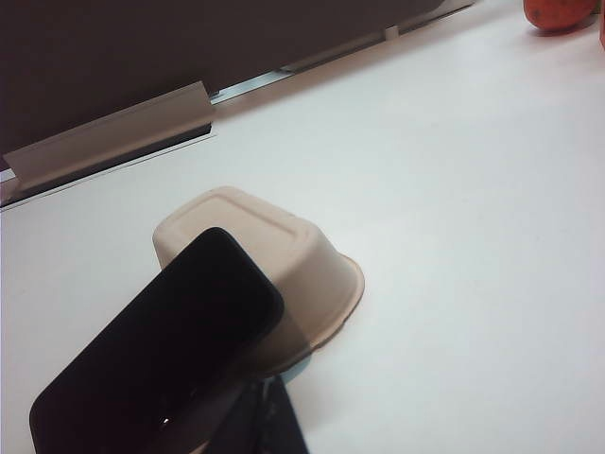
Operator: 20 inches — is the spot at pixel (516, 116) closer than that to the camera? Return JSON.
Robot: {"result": true}
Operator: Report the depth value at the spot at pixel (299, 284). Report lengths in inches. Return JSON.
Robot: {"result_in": 10.4}
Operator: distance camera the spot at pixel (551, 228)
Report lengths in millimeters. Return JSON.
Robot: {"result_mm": 287}
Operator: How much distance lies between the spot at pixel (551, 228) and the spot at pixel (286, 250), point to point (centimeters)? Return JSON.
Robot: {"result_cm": 17.6}
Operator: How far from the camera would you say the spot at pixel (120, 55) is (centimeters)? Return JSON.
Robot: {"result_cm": 69.1}
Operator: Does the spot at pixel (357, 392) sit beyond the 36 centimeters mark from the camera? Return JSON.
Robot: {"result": false}
